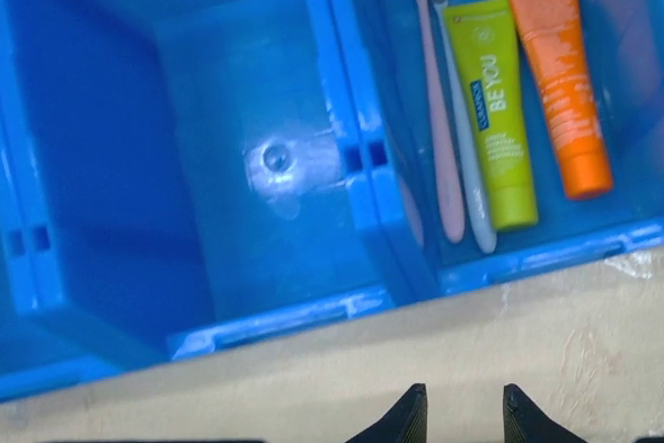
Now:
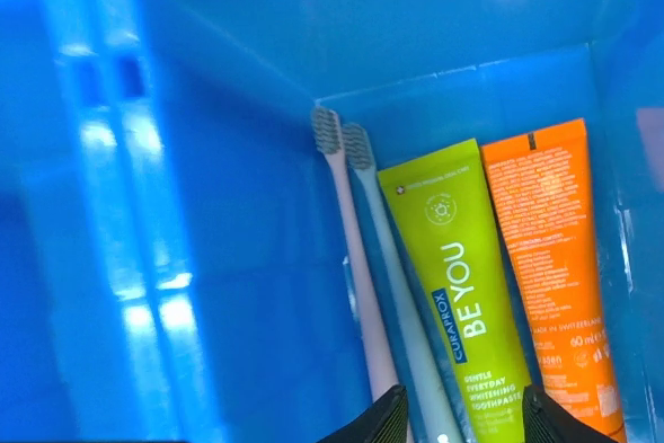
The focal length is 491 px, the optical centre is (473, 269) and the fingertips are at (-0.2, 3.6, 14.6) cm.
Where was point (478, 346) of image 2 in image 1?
[498, 117]
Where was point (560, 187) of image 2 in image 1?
[560, 1]
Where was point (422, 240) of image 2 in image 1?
[467, 51]
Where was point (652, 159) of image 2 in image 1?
out of view
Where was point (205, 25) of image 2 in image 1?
out of view
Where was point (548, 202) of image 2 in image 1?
[552, 9]
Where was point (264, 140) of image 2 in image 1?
out of view
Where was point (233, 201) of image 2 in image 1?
out of view
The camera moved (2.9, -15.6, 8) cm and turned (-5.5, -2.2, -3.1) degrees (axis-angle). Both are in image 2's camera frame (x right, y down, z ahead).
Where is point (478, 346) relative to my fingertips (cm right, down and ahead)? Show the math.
Same point in image 1: (498, 117)
Lens distortion: small
Corrected for the turn = (498, 117) rotated by (5.5, 2.2, 3.1) degrees = (528, 65)
Disparity in y = 65 - 346 = -281 px
Pixels from centre = 65 - 269 = -204 px
Depth = (focal length * move down - pixels from centre * move ahead) / disparity = (491 * (-15.6) - (-204) * 8) / (-281) = (-7659.6 - (-1632)) / (-281) = -6027.6 / (-281) = 21.5 cm
Right of the camera = (x - centre x) * depth / focal length = (478 - 473) * 21.5 / 491 = 0.2 cm
Down from the camera = (y - centre y) * depth / focal length = (346 - 269) * 21.5 / 491 = 3.4 cm
Offset = (right, down, depth) - fingertips = (0.2, 3.4, 21.5) - (-0.2, 3.6, 14.6) = (0.4, -0.2, 6.9) cm
Is that point where the fingertips would close? no
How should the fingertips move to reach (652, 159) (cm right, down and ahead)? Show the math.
Same point in image 1: out of view, so can't triangulate
Estimated depth: about 15.7 cm
Right of the camera = (x - centre x) * depth / focal length = (652 - 473) * 15.7 / 491 = 5.7 cm
Down from the camera = (y - centre y) * depth / focal length = (159 - 269) * 15.7 / 491 = -3.5 cm
Offset = (right, down, depth) - fingertips = (5.7, -3.5, 15.7) - (-0.2, 3.6, 14.6) = (5.9, -7.1, 1.1) cm
Is that point where the fingertips would close? no
